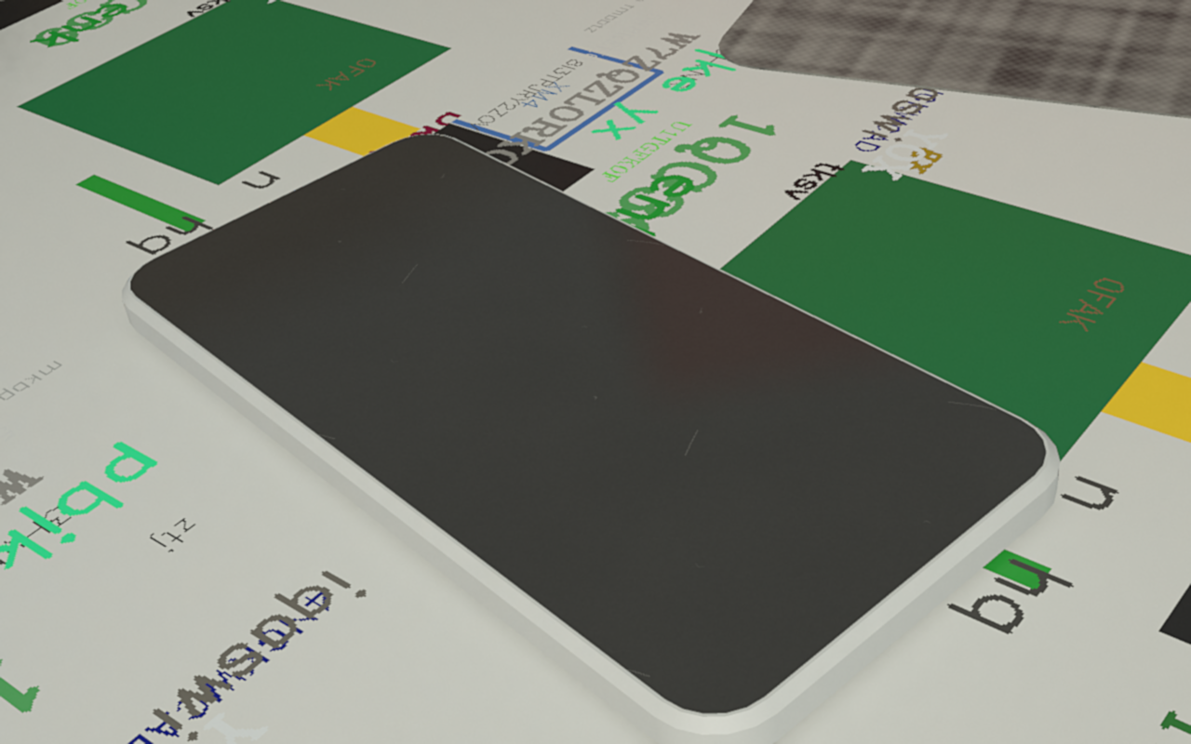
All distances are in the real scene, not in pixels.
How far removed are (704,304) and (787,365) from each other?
0.022m

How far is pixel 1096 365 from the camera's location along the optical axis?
251 millimetres

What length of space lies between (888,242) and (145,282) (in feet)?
0.444

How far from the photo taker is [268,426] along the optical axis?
0.253 metres

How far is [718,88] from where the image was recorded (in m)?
0.340

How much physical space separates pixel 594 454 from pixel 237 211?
0.121 m

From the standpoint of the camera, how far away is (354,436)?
242 millimetres

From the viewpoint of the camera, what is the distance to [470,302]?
0.881 feet

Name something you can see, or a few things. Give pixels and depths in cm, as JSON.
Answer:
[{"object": "phone", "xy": [600, 431], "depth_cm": 23.7}]

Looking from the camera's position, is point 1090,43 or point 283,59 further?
point 283,59

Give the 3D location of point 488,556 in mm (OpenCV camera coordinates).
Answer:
(-15, 26, 218)

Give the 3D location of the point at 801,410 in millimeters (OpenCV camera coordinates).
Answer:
(31, 6, 236)

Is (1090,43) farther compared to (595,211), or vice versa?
(1090,43)

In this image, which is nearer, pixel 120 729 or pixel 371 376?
pixel 120 729

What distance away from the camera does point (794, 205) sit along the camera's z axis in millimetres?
299

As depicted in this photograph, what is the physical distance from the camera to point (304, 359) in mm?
260

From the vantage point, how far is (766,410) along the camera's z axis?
0.237 meters
